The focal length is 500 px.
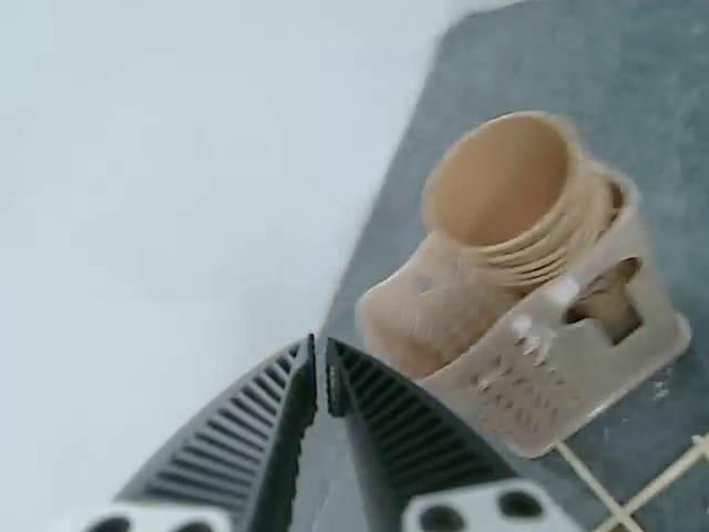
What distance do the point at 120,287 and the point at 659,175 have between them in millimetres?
433

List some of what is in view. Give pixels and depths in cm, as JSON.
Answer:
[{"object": "cups", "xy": [515, 200], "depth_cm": 27.3}]

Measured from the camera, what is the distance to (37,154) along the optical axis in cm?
35.0

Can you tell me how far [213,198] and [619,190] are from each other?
0.332m

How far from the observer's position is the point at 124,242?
0.396 metres

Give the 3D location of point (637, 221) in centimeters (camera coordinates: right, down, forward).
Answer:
(12.9, -2.1, 22.8)

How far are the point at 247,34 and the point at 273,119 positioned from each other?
77 mm

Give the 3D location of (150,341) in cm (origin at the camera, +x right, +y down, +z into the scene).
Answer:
(-16.8, 6.2, 41.6)

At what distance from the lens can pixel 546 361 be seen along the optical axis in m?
0.276

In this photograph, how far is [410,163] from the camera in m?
0.590

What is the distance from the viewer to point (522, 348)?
0.847ft

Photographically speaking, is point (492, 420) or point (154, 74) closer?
point (492, 420)

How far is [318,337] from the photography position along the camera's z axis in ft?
1.770

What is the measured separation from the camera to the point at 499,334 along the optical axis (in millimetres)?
240

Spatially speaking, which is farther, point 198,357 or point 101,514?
point 198,357

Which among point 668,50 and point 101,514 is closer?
point 101,514

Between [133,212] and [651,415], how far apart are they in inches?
15.67

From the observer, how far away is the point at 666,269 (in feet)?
1.169
